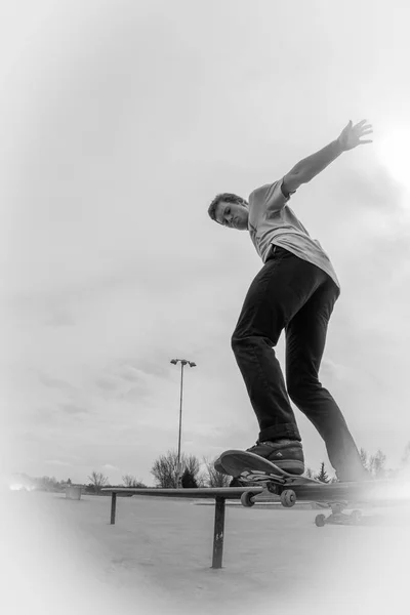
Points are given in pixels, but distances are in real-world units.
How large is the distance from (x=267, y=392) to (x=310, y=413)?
0.42 metres

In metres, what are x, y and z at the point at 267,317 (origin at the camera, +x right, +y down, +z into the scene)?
(0.28, 0.04, 2.14)

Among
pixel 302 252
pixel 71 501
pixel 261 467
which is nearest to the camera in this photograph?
pixel 261 467

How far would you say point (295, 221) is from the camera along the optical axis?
2.55 metres

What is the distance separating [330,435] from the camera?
2.29 m

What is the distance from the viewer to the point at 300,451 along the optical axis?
2031 mm

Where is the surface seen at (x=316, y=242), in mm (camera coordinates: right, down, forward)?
(584, -342, 2475)

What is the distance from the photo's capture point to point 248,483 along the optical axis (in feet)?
6.72

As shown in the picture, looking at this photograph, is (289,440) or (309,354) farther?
(309,354)

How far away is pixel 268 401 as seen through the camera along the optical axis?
2.03 m

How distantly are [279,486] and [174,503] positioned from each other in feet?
19.6

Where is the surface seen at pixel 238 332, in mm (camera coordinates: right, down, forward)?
(156, 118, 2209)

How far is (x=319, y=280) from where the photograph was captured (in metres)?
2.29

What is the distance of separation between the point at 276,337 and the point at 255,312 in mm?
157

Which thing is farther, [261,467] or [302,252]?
[302,252]

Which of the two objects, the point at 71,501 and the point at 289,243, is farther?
the point at 71,501

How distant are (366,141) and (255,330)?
98cm

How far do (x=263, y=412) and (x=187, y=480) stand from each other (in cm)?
1946

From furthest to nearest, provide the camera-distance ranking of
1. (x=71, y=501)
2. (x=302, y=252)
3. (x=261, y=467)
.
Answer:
(x=71, y=501)
(x=302, y=252)
(x=261, y=467)

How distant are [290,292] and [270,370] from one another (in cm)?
37

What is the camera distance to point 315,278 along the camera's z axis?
2.25 meters

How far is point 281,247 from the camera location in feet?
7.48

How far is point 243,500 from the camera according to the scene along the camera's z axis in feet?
7.70
